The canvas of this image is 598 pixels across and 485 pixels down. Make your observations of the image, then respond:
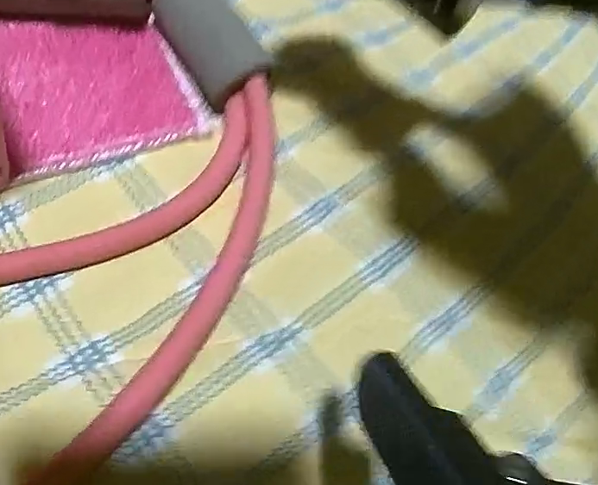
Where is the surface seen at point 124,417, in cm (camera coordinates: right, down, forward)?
(-4.7, 5.0, 13.9)

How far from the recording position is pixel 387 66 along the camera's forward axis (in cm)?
24.6

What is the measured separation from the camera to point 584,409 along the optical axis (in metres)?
0.182

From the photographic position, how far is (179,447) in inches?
5.71

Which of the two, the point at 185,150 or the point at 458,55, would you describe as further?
the point at 458,55

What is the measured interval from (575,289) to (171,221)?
17.0 cm

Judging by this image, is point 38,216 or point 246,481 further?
point 38,216

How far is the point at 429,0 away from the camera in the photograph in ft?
0.481

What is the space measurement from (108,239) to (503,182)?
16.8cm

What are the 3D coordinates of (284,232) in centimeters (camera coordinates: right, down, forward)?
(-0.5, -0.4, 18.8)

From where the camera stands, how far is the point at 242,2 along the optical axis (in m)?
0.249

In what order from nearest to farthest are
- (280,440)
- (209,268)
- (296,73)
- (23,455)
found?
(23,455) < (280,440) < (209,268) < (296,73)

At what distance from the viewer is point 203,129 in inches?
7.97

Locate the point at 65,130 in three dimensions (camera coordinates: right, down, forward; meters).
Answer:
(-0.088, -0.043, 0.186)

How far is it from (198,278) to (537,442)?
0.137 metres

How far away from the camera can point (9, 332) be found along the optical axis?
0.147m

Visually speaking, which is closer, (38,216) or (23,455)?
(23,455)

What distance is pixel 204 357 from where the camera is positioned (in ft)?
0.526

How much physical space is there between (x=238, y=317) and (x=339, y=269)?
0.131 ft

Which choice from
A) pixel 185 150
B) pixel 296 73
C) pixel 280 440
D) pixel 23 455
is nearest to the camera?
pixel 23 455

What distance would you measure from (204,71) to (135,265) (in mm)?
83

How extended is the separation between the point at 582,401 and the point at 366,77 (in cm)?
16.8

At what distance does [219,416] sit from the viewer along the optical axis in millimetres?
152
